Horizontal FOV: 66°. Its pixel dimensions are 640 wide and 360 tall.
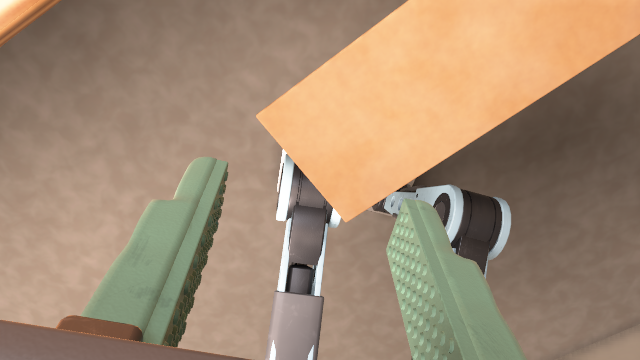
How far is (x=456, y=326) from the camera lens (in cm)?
10.1

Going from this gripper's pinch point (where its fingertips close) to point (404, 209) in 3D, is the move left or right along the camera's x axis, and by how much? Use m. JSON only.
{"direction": "right", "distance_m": 0.028}

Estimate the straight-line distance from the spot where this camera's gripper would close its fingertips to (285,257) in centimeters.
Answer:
50.1

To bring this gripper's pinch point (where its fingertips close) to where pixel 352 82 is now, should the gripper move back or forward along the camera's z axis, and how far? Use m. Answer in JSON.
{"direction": "forward", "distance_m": 0.152}

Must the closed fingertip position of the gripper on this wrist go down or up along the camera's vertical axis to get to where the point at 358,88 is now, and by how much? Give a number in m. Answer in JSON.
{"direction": "up", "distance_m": 0.065}

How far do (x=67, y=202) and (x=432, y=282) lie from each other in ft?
4.051

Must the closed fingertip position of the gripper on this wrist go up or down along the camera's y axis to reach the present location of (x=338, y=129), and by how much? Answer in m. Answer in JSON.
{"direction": "up", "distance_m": 0.041}

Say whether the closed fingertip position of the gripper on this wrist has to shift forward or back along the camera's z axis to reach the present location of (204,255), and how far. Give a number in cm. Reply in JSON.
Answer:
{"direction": "back", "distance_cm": 3.5}

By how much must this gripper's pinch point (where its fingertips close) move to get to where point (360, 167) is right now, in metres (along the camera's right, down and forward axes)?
(0.030, -0.017, 0.178)

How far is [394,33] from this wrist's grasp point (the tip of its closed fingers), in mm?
176

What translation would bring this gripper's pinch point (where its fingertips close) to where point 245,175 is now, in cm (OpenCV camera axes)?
(-17.1, -1.9, 100.1)

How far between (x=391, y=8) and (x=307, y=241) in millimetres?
572

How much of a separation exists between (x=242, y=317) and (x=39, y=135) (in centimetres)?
67.4

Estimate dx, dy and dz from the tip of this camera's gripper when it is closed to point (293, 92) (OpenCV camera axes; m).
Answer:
(-0.014, -0.063, 0.155)

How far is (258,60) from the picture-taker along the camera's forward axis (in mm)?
1036

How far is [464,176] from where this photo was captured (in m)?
1.163

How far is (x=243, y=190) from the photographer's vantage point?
117.0cm

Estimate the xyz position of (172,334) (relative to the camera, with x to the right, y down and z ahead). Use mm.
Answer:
(-26, 27, 87)

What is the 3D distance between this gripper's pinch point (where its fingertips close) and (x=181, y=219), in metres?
0.051

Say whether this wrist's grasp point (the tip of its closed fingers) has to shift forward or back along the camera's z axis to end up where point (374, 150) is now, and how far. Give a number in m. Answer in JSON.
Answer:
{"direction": "forward", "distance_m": 0.173}
